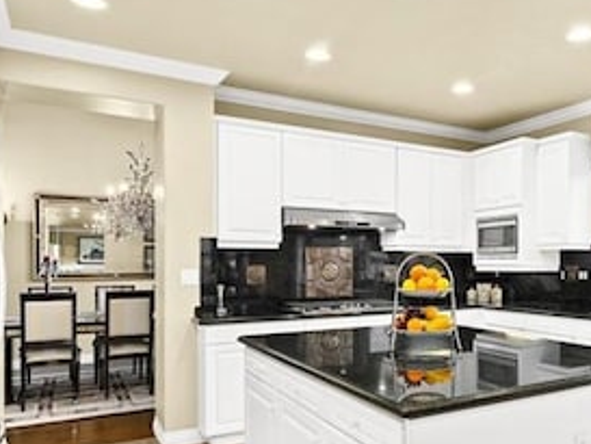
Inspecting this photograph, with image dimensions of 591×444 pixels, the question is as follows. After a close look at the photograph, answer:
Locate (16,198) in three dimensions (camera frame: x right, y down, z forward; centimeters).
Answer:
(-298, -23, 745)

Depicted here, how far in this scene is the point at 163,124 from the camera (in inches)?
171

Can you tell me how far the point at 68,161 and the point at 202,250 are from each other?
3.89 meters

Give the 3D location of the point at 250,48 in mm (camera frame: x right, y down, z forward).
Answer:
(-237, -1086, 3940)

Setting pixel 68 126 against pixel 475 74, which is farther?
pixel 68 126

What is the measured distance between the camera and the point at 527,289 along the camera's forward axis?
5.37m

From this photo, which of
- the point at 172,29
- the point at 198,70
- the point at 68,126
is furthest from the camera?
the point at 68,126

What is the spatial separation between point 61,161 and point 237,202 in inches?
152

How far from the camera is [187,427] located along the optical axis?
421 centimetres

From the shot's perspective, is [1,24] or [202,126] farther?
[202,126]

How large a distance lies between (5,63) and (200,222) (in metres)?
1.44

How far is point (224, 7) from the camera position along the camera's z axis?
3350 mm

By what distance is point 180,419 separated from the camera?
4207 mm

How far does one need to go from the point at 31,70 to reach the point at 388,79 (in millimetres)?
2282

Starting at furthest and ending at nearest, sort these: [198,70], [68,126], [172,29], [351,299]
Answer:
[68,126]
[351,299]
[198,70]
[172,29]

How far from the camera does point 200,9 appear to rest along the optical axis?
3406 millimetres

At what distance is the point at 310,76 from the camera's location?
14.6 feet

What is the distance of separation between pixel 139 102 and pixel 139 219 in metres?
2.71

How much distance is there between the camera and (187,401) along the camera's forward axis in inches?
167

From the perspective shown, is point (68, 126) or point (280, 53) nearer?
point (280, 53)

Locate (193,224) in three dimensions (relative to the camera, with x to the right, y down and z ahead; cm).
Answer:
(-66, 3, 438)

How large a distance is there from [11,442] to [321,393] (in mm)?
3282

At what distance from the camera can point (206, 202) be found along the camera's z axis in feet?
14.5
